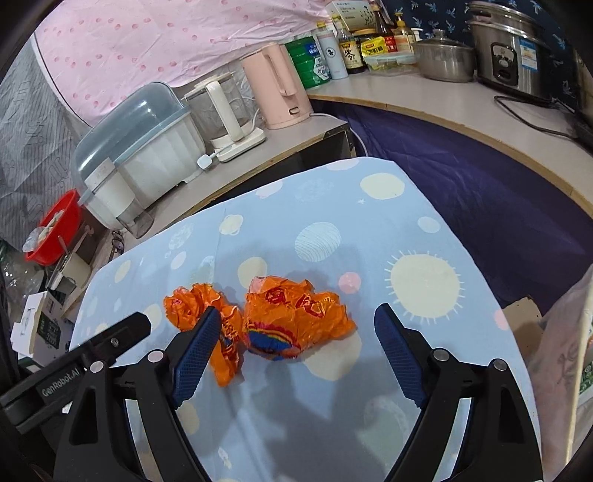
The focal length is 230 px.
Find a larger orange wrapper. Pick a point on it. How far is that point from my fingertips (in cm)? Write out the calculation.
Where the fingertips would meet: at (299, 312), depth ≈ 12.9 cm
Larger orange wrapper: at (297, 319), depth ≈ 13.6 cm
Ahead = object depth − fingertip depth = 13.6 − 12.9 = 0.7 cm
Right of the fingertips ≈ -0.2 cm
Down from the fingertips ≈ 0.6 cm
Distance = √(ahead² + right² + down²) = √(0.7² + (-0.2)² + 0.6²) = 0.9 cm
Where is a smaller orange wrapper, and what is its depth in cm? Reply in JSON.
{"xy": [193, 308], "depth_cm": 17.4}
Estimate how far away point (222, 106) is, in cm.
43.6
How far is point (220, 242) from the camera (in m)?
0.27
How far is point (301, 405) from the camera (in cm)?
13.7
